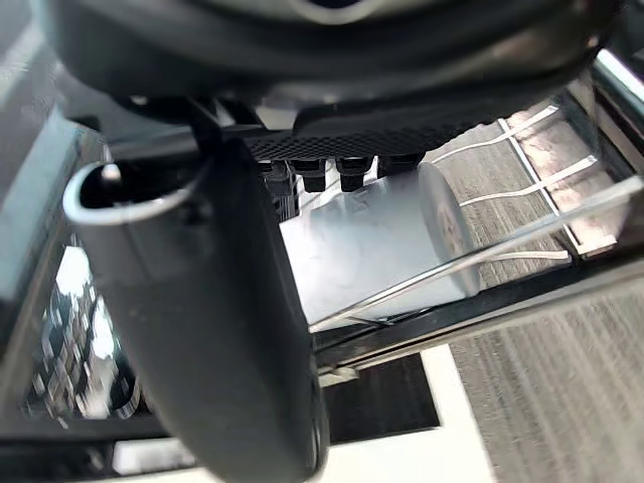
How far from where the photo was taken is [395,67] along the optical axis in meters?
0.05

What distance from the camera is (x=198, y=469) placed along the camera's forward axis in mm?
213

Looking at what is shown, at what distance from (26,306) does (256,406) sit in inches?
8.65

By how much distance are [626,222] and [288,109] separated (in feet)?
0.42

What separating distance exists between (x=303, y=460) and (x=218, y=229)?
61mm

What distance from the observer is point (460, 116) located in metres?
0.06

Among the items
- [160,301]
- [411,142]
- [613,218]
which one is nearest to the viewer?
[160,301]

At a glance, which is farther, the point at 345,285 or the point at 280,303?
the point at 345,285

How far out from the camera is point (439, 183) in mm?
136

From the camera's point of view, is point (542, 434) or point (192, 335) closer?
point (192, 335)

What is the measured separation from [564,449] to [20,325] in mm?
640

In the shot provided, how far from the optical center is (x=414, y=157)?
117 millimetres

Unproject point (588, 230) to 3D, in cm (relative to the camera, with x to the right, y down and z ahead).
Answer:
(10.1, -0.5, 11.9)

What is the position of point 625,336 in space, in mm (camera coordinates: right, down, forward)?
(434, 134, 440)

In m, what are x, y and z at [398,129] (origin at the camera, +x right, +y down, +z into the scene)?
(0.015, -0.025, 0.067)

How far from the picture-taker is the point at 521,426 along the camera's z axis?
1.575 feet

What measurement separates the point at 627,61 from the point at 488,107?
0.10m

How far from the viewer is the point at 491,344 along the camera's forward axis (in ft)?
1.79

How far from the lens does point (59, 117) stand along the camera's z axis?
0.25m

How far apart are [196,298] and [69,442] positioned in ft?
0.68

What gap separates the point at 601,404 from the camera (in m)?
0.43

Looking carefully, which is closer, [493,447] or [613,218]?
[613,218]

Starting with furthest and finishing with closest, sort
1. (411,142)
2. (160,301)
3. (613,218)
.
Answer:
(613,218)
(411,142)
(160,301)
